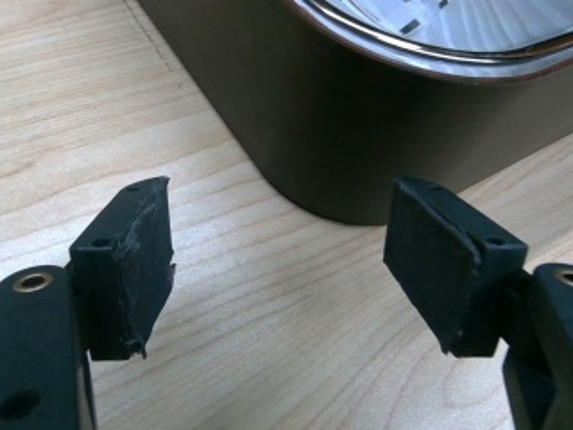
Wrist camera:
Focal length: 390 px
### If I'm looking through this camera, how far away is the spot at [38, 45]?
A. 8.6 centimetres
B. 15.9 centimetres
B. 15.9 centimetres

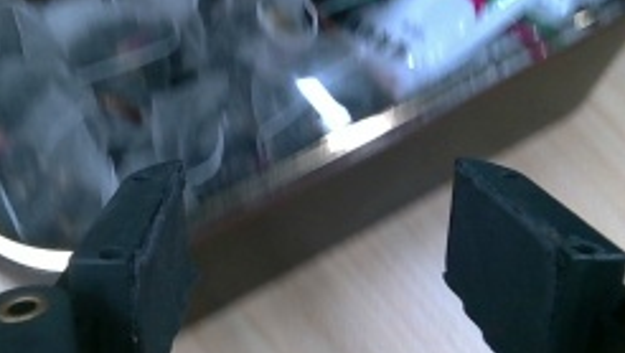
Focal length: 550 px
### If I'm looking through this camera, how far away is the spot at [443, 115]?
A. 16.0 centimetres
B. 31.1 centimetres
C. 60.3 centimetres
A. 16.0 centimetres

